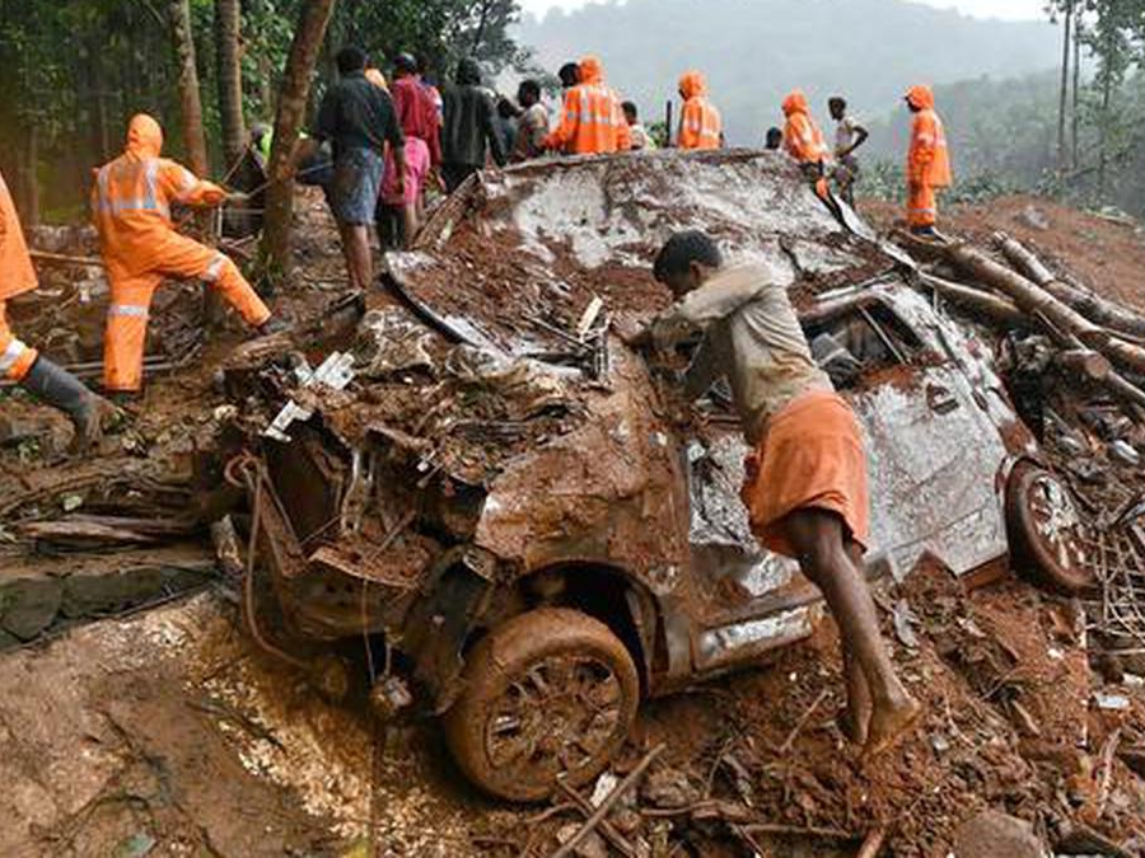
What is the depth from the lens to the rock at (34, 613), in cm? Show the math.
Opposite edges: (50, 578), (17, 637)
Physical span across the view ~ 26.7 cm
Apparent span = sqrt((50 - 17)**2 + (637 - 578)**2) = 68 px
Focal length ~ 1080 px
Distance = focal length * physical span / apparent span = 1080 * 26.7 / 68 = 424.1 cm
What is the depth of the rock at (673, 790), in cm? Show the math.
Opposite edges: (640, 792), (699, 792)
Physical span across the view ~ 21.3 cm
Apparent span = 699 - 640 = 59 px
Distance = focal length * physical span / apparent span = 1080 * 21.3 / 59 = 389.9 cm
